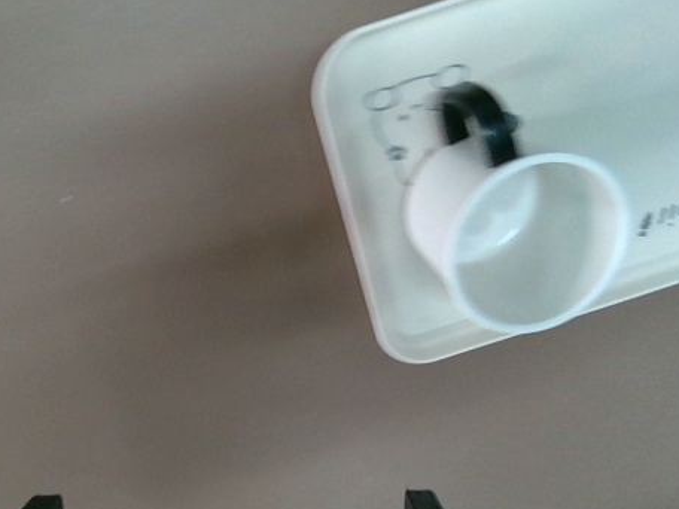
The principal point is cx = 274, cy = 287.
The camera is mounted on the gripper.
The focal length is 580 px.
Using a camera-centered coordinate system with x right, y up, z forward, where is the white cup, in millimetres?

[162, 33, 370]

